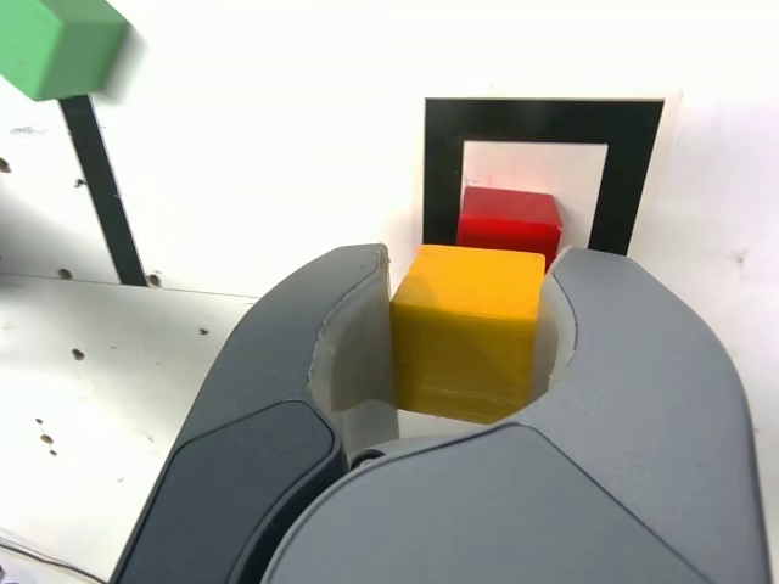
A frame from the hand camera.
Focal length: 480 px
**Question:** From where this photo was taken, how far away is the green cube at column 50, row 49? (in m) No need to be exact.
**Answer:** Approximately 0.19 m

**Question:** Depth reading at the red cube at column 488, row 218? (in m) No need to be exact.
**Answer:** Approximately 0.19 m

